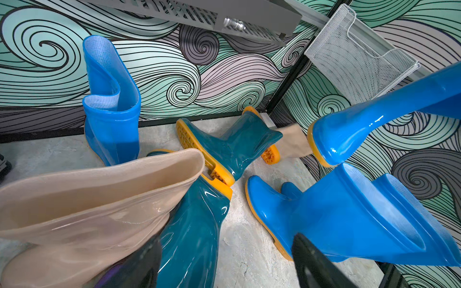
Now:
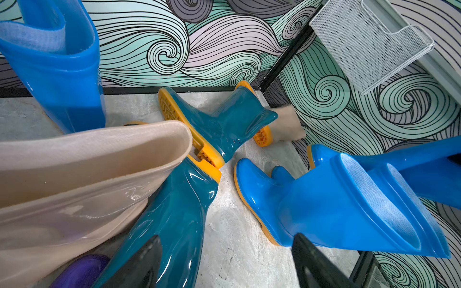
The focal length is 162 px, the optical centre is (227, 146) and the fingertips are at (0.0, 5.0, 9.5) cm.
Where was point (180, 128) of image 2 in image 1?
[196, 154]
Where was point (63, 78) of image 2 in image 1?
[116, 125]
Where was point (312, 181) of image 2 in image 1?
[319, 190]
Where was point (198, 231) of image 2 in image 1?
[213, 245]
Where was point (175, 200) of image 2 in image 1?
[192, 215]
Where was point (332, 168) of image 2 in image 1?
[337, 176]
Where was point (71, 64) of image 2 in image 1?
[123, 116]
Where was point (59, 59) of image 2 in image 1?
[116, 114]
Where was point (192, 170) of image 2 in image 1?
[206, 188]
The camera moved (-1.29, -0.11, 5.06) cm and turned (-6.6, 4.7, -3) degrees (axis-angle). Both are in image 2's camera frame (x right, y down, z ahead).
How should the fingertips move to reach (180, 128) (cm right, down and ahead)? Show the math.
Same point in image 1: (196, 154)
Lens distortion: small
Without the rotation = (196, 154) rotated by (6.6, -4.7, 3) degrees = (182, 133)
Disparity in y = 133 − 128 = 5 px, too small to triangulate
Depth ≈ 14.0 cm
Right of the camera = (x − centre x) × depth ÷ focal length = (180 − 227) × 14.0 ÷ 162 = -4.1 cm
Down from the camera = (y − centre y) × depth ÷ focal length = (128 − 146) × 14.0 ÷ 162 = -1.6 cm
Offset = (right, down, depth) − fingertips = (-4.1, -1.6, 14.0) − (0.0, 5.0, 9.5) = (-4.1, -6.6, 4.5) cm
Between the fingers? no
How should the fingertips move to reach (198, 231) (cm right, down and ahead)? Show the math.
Same point in image 1: (213, 245)
Lens distortion: small, but non-square pixels can throw off triangulation
Depth ≈ 31.8 cm
Right of the camera ≈ -5.6 cm
Down from the camera ≈ 15.6 cm
Offset = (right, down, depth) − fingertips = (-5.6, 15.6, 31.8) − (0.0, 5.0, 9.5) = (-5.6, 10.6, 22.3) cm
Between the fingers? no
